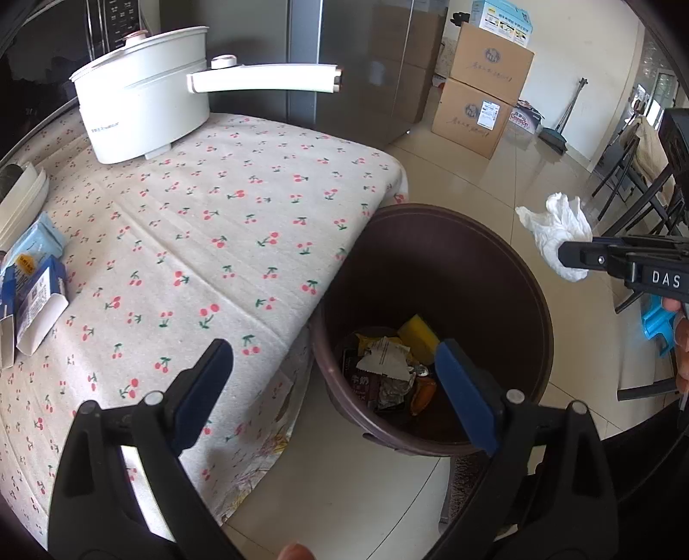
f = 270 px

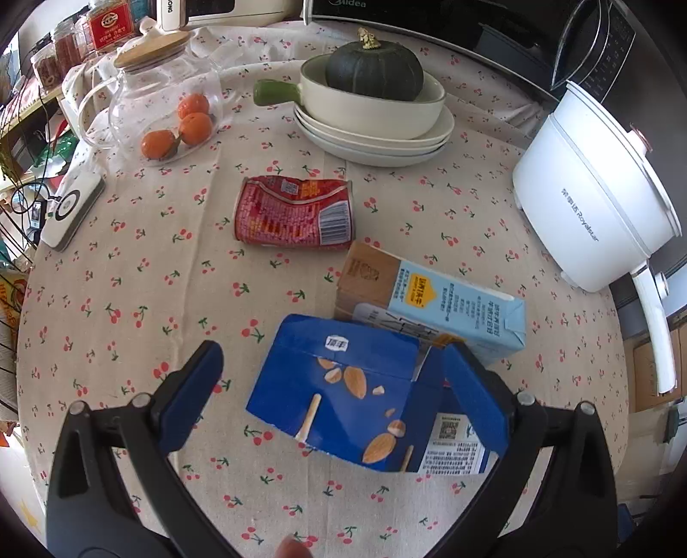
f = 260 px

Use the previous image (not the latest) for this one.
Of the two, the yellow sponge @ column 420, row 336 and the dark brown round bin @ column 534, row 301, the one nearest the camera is the dark brown round bin.
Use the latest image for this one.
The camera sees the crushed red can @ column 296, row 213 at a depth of seven inches.
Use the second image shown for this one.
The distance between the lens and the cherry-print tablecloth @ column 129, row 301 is six inches.
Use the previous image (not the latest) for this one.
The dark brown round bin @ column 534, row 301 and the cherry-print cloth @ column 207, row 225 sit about fourteen inches from each other.
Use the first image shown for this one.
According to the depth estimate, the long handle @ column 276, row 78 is ten inches from the camera.
